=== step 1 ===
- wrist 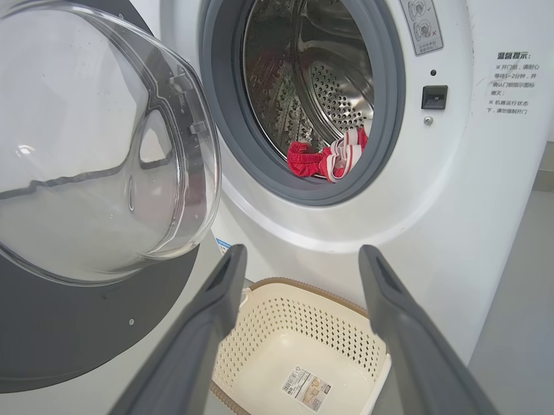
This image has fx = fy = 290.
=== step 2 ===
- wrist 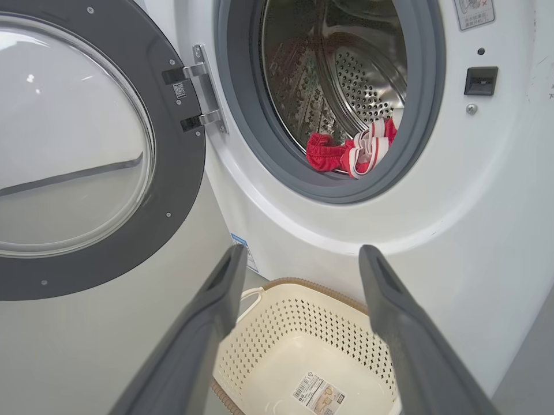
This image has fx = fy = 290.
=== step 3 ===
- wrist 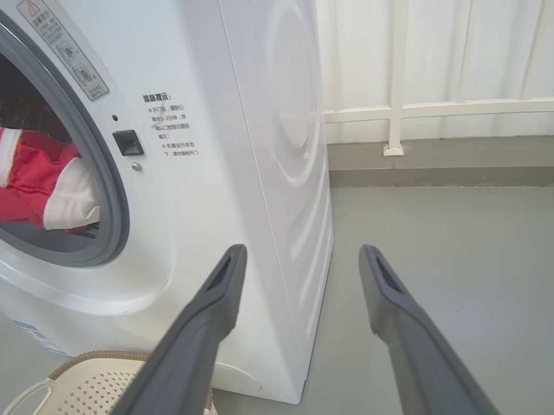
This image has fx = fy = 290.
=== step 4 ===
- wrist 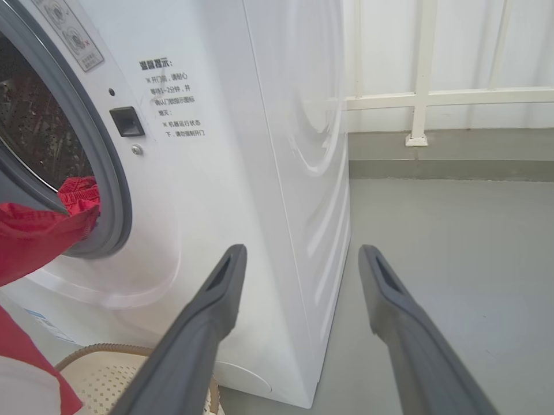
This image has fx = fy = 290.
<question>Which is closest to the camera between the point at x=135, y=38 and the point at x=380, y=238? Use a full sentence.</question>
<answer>Between the point at x=380, y=238 and the point at x=135, y=38, the nearer to the camera turns out to be the point at x=135, y=38.</answer>
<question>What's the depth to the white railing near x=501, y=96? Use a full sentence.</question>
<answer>The distance from the camera to the white railing near x=501, y=96 is 74.2 cm.</answer>
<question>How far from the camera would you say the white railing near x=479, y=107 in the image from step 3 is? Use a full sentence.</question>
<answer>The white railing near x=479, y=107 in the image from step 3 is at a depth of 80.7 cm.</answer>
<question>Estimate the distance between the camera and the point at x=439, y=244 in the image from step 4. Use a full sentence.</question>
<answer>Seen from the camera, the point at x=439, y=244 in the image from step 4 lies at a depth of 63.4 cm.</answer>
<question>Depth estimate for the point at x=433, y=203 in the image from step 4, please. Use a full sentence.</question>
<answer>Along the camera's viewing axis, the point at x=433, y=203 in the image from step 4 is 75.2 cm out.</answer>
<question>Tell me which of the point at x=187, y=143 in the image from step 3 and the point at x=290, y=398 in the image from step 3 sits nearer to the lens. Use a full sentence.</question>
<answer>Of the point at x=187, y=143 in the image from step 3 and the point at x=290, y=398 in the image from step 3, the one in front from the camera's view is the point at x=187, y=143 in the image from step 3.</answer>
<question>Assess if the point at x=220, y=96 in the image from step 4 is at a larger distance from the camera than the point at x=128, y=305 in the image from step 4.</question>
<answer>no</answer>
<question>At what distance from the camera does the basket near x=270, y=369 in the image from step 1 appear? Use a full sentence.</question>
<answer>The estimated depth of the basket near x=270, y=369 in the image from step 1 from the camera is 51.7 cm.</answer>
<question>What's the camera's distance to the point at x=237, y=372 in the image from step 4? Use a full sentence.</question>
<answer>The z-distance from the camera to the point at x=237, y=372 in the image from step 4 is 38.6 cm.</answer>
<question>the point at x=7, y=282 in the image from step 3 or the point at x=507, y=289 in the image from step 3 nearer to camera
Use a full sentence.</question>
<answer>In the comparison between the point at x=7, y=282 in the image from step 3 and the point at x=507, y=289 in the image from step 3, the closer to the camera is the point at x=7, y=282 in the image from step 3.</answer>
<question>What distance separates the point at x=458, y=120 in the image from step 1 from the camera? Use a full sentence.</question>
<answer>Along the camera's viewing axis, the point at x=458, y=120 in the image from step 1 is 24.2 cm out.</answer>
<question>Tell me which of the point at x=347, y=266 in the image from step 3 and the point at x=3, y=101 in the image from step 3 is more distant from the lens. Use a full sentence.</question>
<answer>Between the point at x=347, y=266 in the image from step 3 and the point at x=3, y=101 in the image from step 3, the greater distance from the camera belongs to the point at x=347, y=266 in the image from step 3.</answer>
